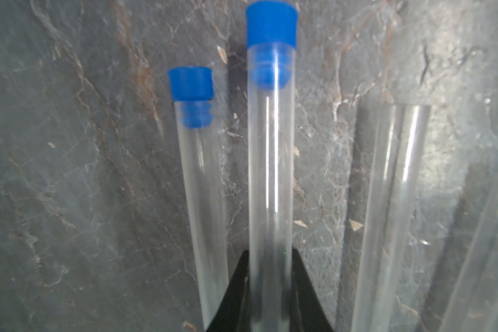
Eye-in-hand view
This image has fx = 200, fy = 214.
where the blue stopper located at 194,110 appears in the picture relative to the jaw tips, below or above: above
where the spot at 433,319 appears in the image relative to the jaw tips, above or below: below
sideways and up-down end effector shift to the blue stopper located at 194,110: left 30 millimetres, then up 65 millimetres
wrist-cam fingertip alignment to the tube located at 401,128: right 51 millimetres, then up 60 millimetres
